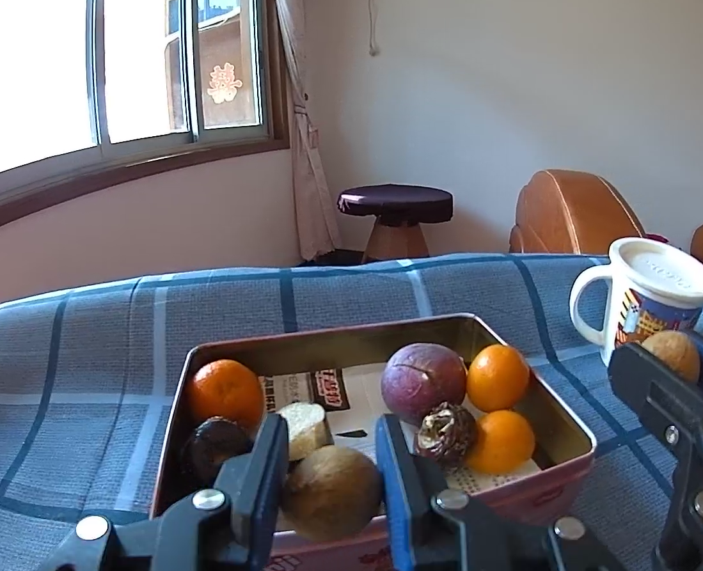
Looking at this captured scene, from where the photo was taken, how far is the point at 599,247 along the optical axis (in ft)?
3.119

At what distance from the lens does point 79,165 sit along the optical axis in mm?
1055

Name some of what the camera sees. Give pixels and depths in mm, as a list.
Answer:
- purple passion fruit (423, 382): 206 mm
- stool (397, 209): 1872 mm
- pink tin (567, 424): 167 mm
- brown round fruit (333, 495): 88 mm

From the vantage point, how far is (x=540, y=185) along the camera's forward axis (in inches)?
54.99

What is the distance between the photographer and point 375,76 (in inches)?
86.18

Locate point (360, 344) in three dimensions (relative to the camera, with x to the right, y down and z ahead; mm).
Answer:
(6, 41, 266)

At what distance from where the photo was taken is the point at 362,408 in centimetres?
24.7

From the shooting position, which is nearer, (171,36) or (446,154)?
(171,36)

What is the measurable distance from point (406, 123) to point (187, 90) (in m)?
1.298

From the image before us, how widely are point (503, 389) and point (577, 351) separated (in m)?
0.155

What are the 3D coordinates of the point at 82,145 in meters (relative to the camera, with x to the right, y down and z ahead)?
(-0.936, -0.529, 1.086)

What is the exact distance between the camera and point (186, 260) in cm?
156.2

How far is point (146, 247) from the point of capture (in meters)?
1.344

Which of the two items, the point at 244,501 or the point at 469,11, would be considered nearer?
the point at 244,501

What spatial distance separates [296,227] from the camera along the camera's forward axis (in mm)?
2395

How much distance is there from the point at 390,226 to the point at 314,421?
1.857 m

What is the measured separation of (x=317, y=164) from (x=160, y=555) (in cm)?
236.2

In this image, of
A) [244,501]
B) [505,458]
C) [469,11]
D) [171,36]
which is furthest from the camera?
[469,11]
